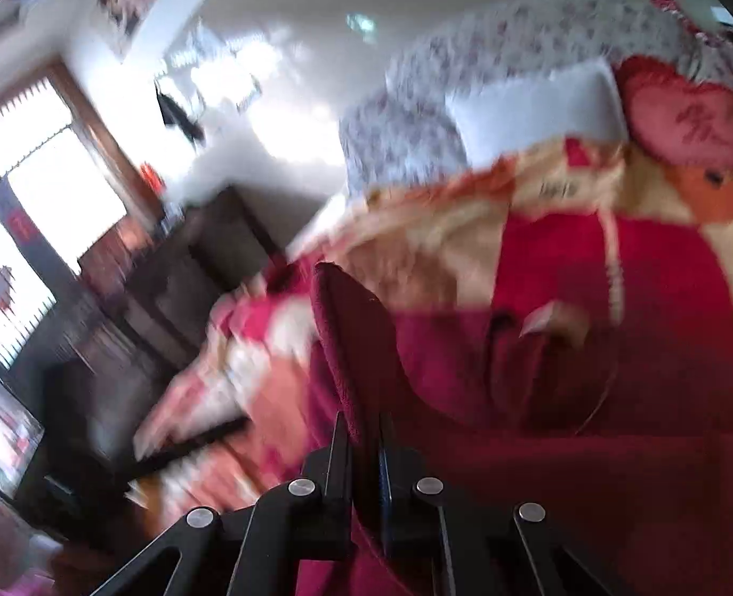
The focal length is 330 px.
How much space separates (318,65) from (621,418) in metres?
1.378

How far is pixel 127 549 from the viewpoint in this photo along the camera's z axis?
0.125m

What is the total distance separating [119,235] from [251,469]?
2.072m

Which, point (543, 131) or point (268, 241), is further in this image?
point (268, 241)

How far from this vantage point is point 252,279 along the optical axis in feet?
7.190

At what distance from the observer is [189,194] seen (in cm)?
189.5

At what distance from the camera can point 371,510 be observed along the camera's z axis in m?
0.084

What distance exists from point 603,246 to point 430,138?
618 mm

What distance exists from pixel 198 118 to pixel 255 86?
461 mm

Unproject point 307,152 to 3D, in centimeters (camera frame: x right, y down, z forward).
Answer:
(-26.2, -67.1, 139.3)

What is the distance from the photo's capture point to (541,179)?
0.380m

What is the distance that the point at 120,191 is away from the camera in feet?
6.036

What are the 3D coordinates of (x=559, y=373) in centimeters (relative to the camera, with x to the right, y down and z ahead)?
(11.7, 4.2, 17.1)

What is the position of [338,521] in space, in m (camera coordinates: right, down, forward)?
(-0.006, 0.052, 0.065)

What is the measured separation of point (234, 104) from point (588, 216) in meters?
1.578

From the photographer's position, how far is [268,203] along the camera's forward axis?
1.716 m

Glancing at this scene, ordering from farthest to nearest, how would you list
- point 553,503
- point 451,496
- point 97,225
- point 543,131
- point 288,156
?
point 97,225
point 288,156
point 543,131
point 553,503
point 451,496

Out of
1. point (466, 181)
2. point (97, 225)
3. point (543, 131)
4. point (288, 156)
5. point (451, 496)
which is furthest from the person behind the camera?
point (97, 225)

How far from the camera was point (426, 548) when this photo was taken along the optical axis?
58 mm

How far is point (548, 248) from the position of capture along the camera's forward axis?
0.321 m

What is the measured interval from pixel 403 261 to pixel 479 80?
59.3cm

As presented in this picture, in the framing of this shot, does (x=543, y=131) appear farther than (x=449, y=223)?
Yes

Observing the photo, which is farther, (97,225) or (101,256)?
(97,225)
